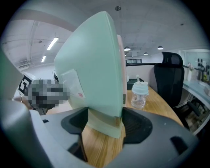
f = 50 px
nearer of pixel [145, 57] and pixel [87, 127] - pixel [87, 127]
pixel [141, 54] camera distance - 4.13 m
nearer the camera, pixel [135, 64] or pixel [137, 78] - pixel [137, 78]
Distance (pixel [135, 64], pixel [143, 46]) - 5.83 m
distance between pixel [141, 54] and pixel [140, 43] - 1.24 m
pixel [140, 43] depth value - 3.23 m
